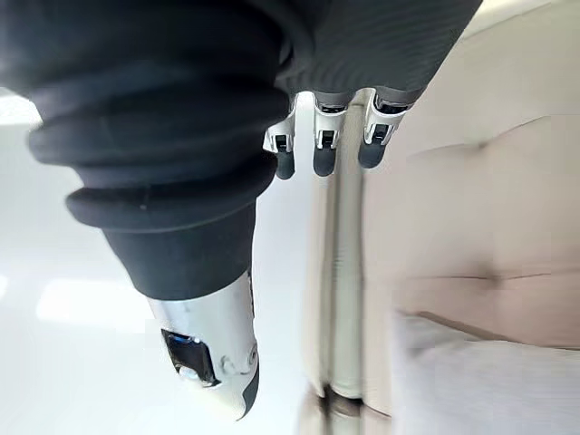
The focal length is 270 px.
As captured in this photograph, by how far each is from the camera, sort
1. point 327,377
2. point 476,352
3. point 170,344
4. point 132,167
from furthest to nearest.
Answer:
point 327,377 → point 476,352 → point 170,344 → point 132,167

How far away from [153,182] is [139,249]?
0.056 ft

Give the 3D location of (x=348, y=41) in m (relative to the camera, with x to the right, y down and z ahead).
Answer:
(0.014, -0.039, 0.058)

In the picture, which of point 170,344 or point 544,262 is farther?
point 544,262

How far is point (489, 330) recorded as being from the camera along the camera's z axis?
35.2cm

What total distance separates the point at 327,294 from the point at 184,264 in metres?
0.553

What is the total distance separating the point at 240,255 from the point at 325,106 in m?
0.100

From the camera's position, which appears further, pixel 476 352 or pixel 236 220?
pixel 476 352

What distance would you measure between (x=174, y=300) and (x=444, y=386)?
361 mm

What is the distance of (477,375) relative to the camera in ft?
0.977

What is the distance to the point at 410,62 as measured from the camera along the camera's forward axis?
65 millimetres

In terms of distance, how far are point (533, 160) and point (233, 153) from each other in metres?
0.514

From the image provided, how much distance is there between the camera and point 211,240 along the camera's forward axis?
6.4 centimetres

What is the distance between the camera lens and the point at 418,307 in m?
0.425

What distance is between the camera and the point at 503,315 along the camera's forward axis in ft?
1.148

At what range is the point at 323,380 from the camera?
53.4 cm

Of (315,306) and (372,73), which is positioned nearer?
(372,73)

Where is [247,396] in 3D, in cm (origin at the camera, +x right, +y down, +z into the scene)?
(-1.1, 5.5, 9.0)

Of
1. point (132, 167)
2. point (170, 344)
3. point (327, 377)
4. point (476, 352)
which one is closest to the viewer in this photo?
point (132, 167)

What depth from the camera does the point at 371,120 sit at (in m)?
0.141

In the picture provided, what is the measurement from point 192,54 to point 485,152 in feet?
1.765

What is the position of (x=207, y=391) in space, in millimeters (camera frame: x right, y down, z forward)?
(-23, 49, 82)

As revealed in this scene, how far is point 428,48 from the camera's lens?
63 millimetres
